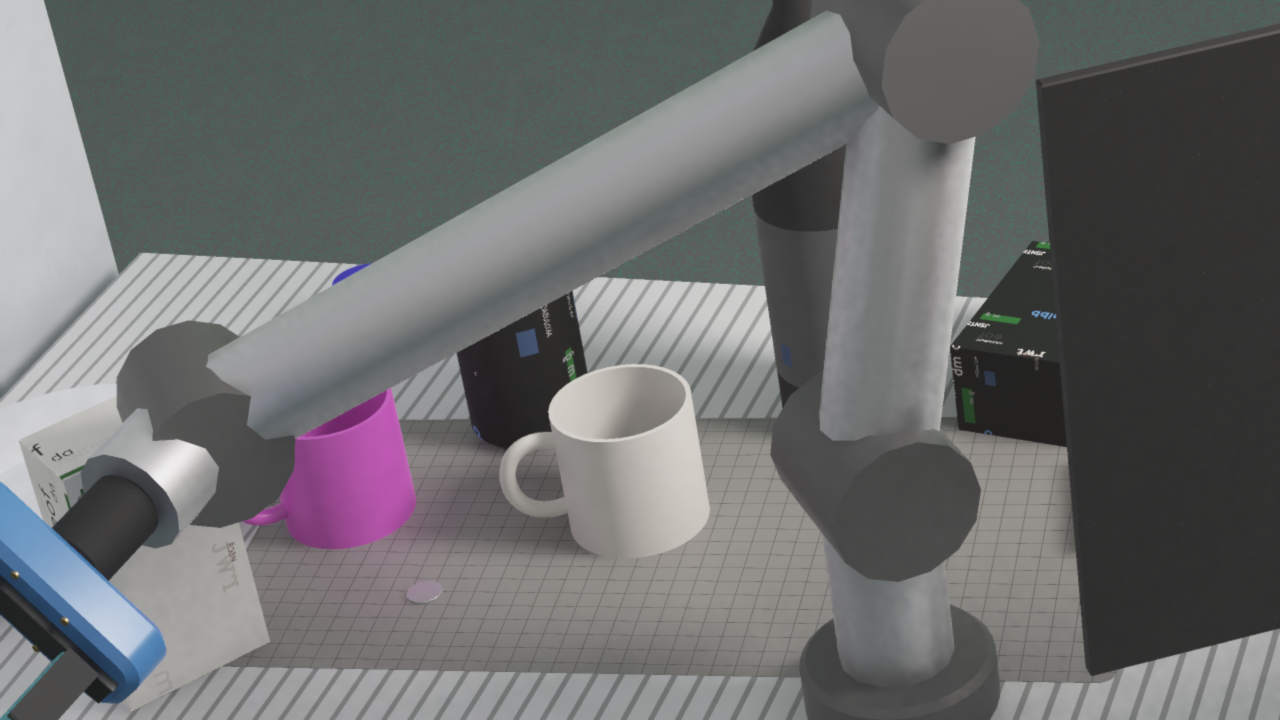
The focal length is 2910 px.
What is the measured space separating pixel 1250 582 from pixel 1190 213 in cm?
21.5

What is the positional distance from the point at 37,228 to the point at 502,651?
2.042 feet

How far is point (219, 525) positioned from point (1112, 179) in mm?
535

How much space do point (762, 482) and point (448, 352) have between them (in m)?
0.347

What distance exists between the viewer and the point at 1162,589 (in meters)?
1.427

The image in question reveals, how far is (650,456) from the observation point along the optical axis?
171.9 centimetres

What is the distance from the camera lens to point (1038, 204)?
332.8 centimetres

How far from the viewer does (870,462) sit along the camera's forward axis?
1.460 metres

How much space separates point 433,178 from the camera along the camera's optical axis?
3611 millimetres

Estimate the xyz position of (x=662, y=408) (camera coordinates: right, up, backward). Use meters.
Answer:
(0.014, -0.030, -1.788)

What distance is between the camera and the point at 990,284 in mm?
3190

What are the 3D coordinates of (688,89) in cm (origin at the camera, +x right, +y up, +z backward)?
(2.4, 13.4, -144.5)

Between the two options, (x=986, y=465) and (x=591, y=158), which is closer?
(x=591, y=158)

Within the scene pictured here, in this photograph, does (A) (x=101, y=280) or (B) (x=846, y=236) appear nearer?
(B) (x=846, y=236)

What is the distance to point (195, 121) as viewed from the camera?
385.9cm

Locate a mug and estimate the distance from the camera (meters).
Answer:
[621, 476], 1.722 meters

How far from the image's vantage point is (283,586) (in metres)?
1.782
